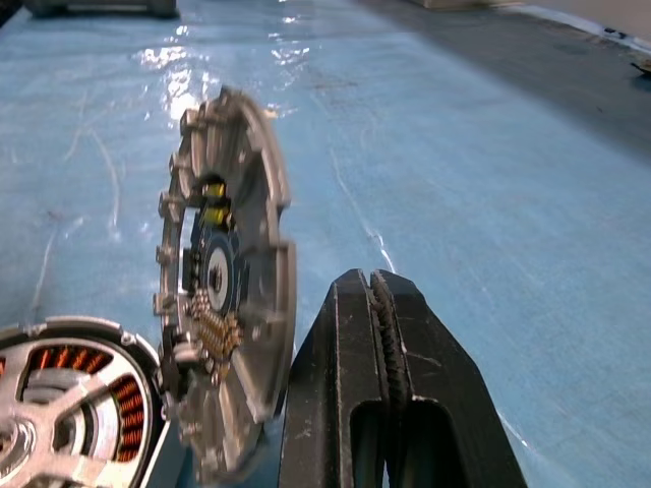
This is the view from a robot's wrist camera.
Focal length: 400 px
Less than 10 cm between the lens and the spot at pixel (x=373, y=333)?
[A] No
[B] Yes
[B] Yes
Could you check if the spot at pixel (x=258, y=123) is closer to the camera than 10 cm?
[A] No
[B] Yes
[B] Yes
Estimate depth: the spot at pixel (x=610, y=342).
[A] 30.9 cm
[B] 18.0 cm
[C] 53.0 cm
[D] 10.5 cm
[B] 18.0 cm
Please verify whether the lens is less than 11 cm from the spot at pixel (x=361, y=261).
[A] Yes
[B] No
[B] No
Depth to the spot at pixel (x=608, y=361), please.
[A] 8.9 cm
[B] 17.3 cm
[C] 33.4 cm
[B] 17.3 cm
Estimate the camera's range to the spot at pixel (x=307, y=220).
[A] 67.2 cm
[B] 14.8 cm
[C] 24.5 cm
[D] 40.5 cm
[C] 24.5 cm
Find the real distance, not the image one, between the spot at pixel (x=373, y=333) and the spot at pixel (x=361, y=261).
[A] 5.3 cm
[B] 3.2 cm
[C] 14.5 cm
[D] 8.7 cm
[C] 14.5 cm
